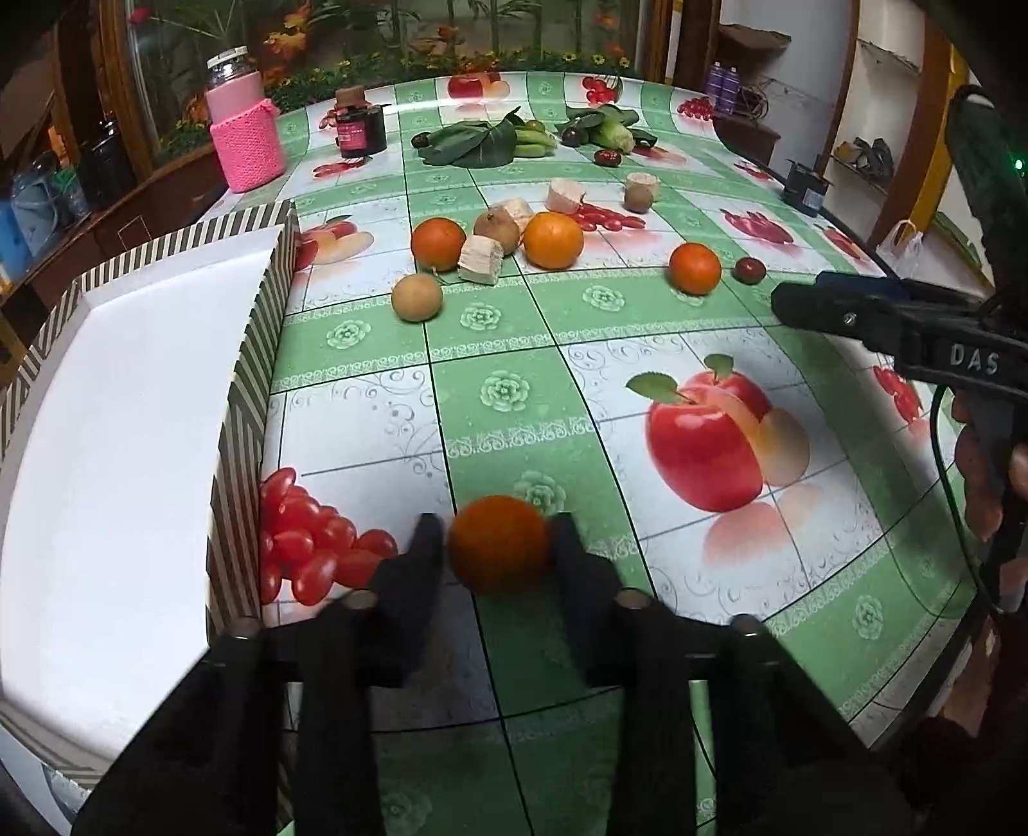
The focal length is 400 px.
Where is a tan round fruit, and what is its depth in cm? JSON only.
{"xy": [416, 297], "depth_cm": 17.6}
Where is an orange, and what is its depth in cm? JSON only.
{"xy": [551, 239], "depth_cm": 19.7}
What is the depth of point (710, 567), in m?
0.119
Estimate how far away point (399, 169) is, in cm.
32.4
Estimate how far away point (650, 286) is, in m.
0.210
